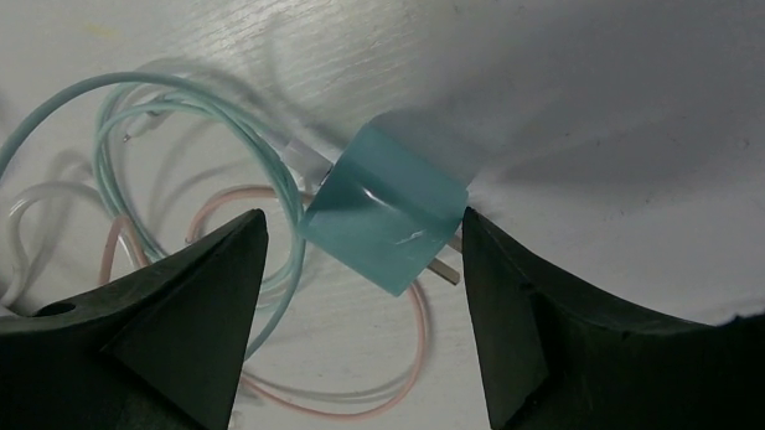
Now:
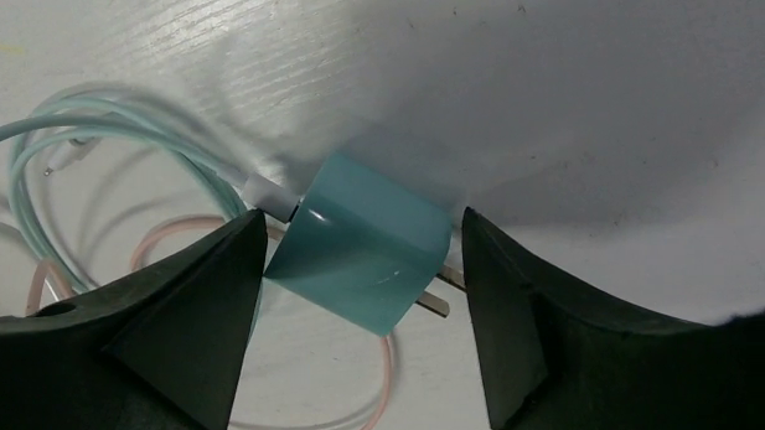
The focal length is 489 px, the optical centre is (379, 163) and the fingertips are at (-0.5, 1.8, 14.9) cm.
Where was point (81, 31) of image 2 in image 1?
[166, 16]
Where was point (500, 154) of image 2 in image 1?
[533, 128]
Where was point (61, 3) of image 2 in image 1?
out of view
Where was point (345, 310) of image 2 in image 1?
[367, 272]
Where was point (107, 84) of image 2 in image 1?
[185, 63]
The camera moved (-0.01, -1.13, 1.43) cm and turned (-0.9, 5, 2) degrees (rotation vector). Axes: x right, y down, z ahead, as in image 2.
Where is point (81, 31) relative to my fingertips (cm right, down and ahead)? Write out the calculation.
Same point in image 1: (166, 16)
Lens distortion: small, but there's too little parallax to triangulate reliably
Depth ~ 14.6 cm
Right of the camera = (x - centre x) * depth / focal length = (81 - 379) * 14.6 / 489 = -8.9 cm
Down from the camera = (y - centre y) * depth / focal length = (31 - 163) * 14.6 / 489 = -3.9 cm
Offset = (right, down, depth) - fingertips = (-8.9, -3.9, 14.6) - (-0.5, 1.8, 14.9) = (-8.4, -5.7, -0.3) cm
Would closing now pinch that exact spot? no
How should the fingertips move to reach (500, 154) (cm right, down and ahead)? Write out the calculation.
Same point in image 1: (533, 128)
Lens distortion: small
Corrected for the turn = (533, 128) rotated by (0.9, -5, -2) degrees = (486, 117)
Disparity in y = 117 - 154 = -37 px
Pixels from centre = 117 - 163 = -46 px
Depth = (focal length * move down - pixels from centre * move ahead) / disparity = (489 * (-1.13) - (-46) * 1.43) / (-37) = (-552.57 - (-65.78)) / (-37) = -486.79 / (-37) = 13.2 cm
Right of the camera = (x - centre x) * depth / focal length = (500 - 379) * 13.2 / 489 = 3.3 cm
Down from the camera = (y - centre y) * depth / focal length = (154 - 163) * 13.2 / 489 = -0.2 cm
Offset = (right, down, depth) - fingertips = (3.3, -0.2, 13.2) - (-0.5, 1.8, 14.9) = (3.8, -2.0, -1.7) cm
Would closing now pinch that exact spot? no
